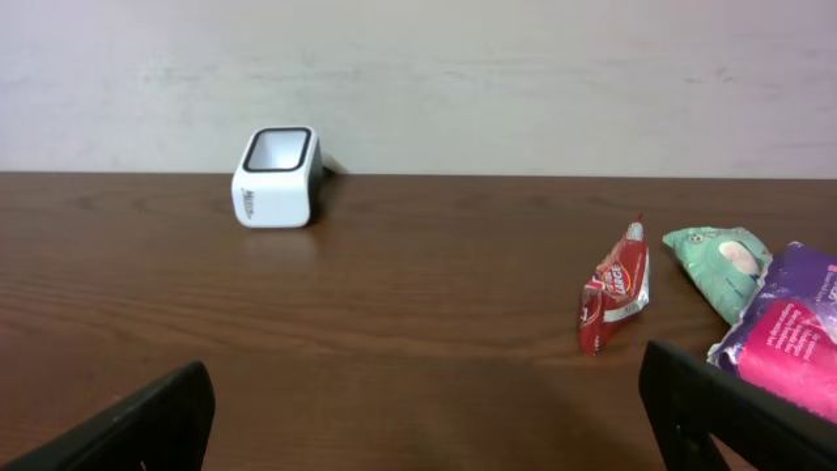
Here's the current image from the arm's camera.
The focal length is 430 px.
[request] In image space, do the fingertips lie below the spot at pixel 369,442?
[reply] no
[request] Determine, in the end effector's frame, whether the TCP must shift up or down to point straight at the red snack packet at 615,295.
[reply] down
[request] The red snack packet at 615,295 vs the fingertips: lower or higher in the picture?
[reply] higher
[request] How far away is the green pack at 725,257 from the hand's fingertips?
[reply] 37.2 centimeters
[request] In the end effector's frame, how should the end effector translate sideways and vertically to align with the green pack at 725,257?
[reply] right by 26.2 centimeters / down by 9.5 centimeters
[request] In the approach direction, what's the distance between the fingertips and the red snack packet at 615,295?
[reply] 21.1 centimeters
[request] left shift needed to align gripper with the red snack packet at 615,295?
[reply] no
